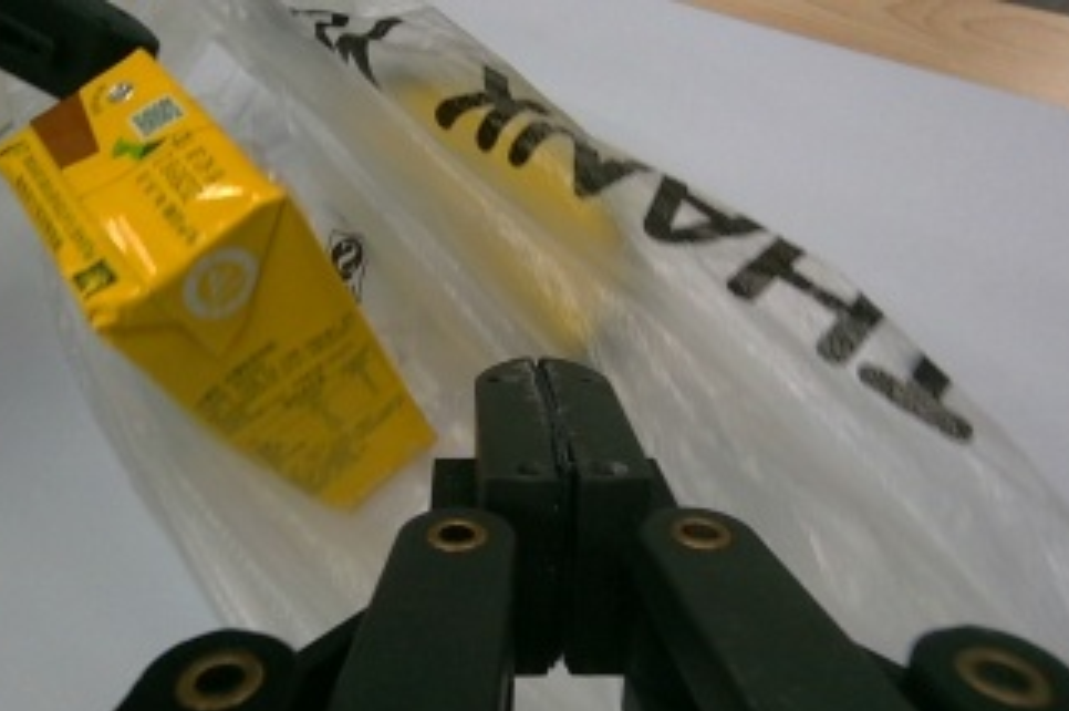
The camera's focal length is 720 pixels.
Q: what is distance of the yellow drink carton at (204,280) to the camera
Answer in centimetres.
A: 12.7 centimetres.
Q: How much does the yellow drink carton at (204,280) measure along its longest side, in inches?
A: 4.5 inches.
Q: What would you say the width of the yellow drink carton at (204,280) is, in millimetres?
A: 39 millimetres.
